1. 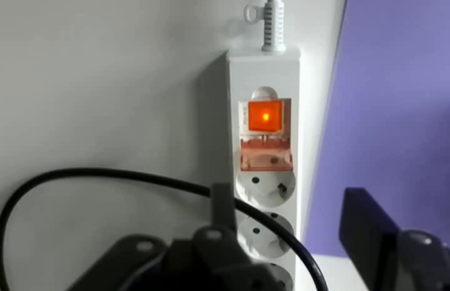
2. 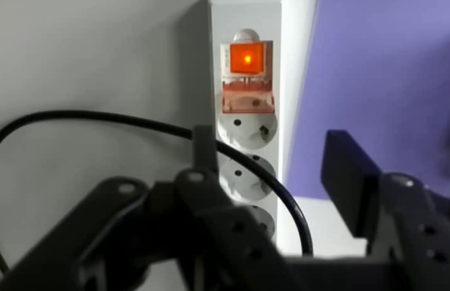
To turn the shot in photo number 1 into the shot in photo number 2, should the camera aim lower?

yes

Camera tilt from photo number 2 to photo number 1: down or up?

up

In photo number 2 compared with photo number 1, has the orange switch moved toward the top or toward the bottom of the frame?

toward the top

